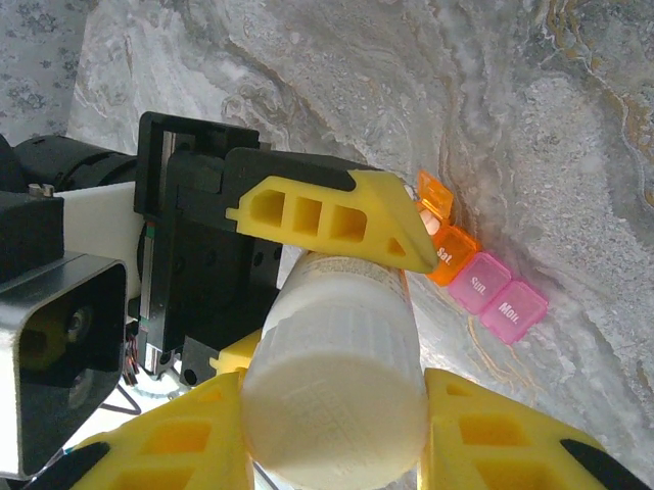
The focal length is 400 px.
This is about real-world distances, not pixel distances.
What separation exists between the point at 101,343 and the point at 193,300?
0.138 ft

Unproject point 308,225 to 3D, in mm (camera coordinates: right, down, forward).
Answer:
(-6, -6, 122)

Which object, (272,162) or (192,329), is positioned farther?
(192,329)

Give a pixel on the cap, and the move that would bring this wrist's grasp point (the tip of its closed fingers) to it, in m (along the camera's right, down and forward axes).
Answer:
(337, 398), offset (0.001, -0.006, -0.017)

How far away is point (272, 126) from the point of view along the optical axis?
15.15 inches

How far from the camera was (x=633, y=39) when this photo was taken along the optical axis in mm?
232

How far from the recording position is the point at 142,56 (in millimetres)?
482

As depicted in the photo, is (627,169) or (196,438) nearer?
(196,438)

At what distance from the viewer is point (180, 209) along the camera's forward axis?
0.131m

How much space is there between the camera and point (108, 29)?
51.3 cm

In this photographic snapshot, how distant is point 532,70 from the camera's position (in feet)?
0.857

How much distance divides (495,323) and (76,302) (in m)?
0.251

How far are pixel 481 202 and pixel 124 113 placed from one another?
0.461 m

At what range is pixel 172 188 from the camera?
12.7 cm

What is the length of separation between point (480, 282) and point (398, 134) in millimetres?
132

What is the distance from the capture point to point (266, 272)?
0.591 feet

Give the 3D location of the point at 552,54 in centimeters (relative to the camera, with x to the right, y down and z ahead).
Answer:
(14.4, -12.3, 25.4)

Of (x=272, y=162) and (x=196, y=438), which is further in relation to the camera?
(x=272, y=162)
